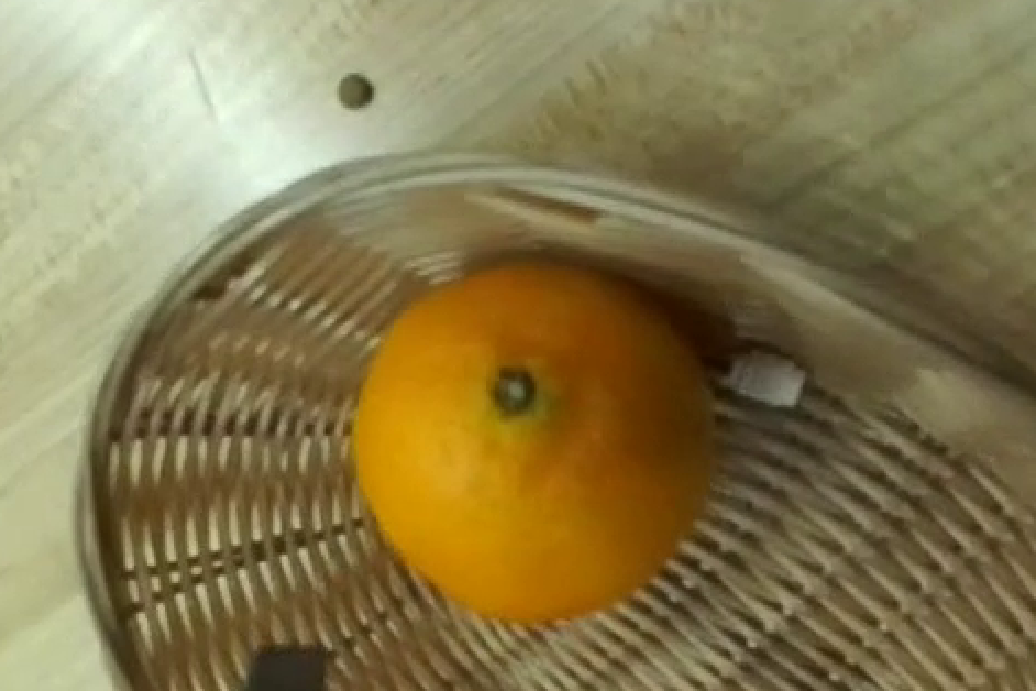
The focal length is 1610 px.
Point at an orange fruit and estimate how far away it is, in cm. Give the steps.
Pixel: (531, 423)
Edge pixels: (532, 262), (532, 623)
Span in pixels = 623 - 262 = 361 px
Physical span ≈ 5.6 cm
Depth = focal length × physical span / span in pixels = 1610 × 5.6 / 361 = 25.0 cm
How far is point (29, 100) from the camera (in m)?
0.31
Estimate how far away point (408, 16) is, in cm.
27.2
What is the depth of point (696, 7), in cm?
25.3
